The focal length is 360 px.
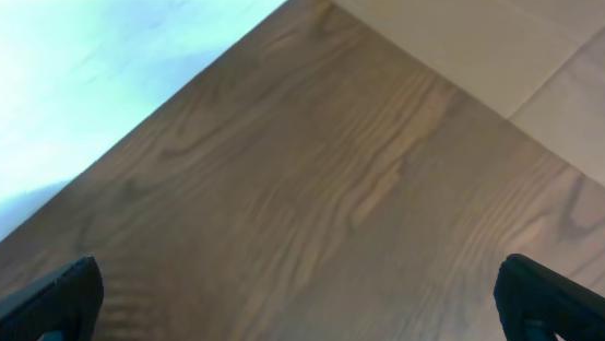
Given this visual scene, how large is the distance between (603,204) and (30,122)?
0.739 m

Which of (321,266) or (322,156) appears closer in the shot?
(321,266)

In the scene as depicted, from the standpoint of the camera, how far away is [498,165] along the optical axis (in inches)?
19.72

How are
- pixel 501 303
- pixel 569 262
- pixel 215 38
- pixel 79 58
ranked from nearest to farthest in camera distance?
pixel 501 303, pixel 79 58, pixel 569 262, pixel 215 38

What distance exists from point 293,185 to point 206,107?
189 millimetres

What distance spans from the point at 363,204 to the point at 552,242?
9.82 inches

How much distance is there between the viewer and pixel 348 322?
0.448m

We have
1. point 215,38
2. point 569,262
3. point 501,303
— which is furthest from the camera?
point 215,38

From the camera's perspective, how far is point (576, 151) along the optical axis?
471 mm

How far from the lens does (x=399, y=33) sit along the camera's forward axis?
1.802ft

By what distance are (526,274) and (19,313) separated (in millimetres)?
110

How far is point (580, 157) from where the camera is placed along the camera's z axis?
0.473 metres

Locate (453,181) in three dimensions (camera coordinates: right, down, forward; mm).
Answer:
(213, 16, 497)

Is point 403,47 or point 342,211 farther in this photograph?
point 403,47

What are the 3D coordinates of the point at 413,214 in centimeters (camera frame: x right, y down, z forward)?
(15.2, 6.0, 48.6)

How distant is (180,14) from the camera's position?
1.541 ft

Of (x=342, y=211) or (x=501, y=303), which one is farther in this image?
(x=342, y=211)

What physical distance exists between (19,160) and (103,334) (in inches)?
9.71

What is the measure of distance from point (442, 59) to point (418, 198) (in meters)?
0.212

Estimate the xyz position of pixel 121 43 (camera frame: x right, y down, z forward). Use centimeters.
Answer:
(-22.5, -15.8, 43.3)

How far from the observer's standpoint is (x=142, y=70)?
488 mm

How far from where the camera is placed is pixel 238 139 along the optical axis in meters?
0.537

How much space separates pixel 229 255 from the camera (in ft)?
1.585
